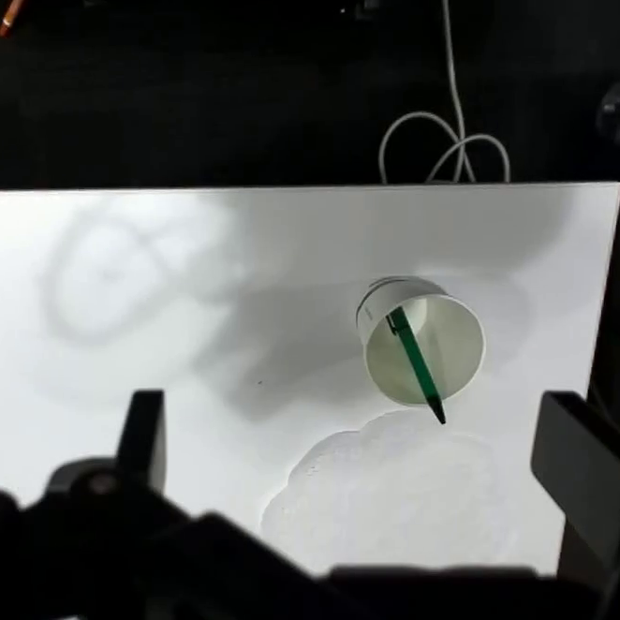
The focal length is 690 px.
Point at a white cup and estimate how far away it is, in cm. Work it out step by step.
Location: (444, 321)
Edge pixels: (365, 348), (482, 327)
Apparent size = √((482 − 365)² + (348 − 327)²) = 119 px
Actual size ≈ 8.8 cm
Depth = focal length × actual size / apparent size = 690 × 8.8 / 119 = 51.0 cm
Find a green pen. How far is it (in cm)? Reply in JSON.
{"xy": [423, 382], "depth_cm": 51.1}
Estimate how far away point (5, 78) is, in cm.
130.5
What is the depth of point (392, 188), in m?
0.57
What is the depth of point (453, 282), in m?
0.59
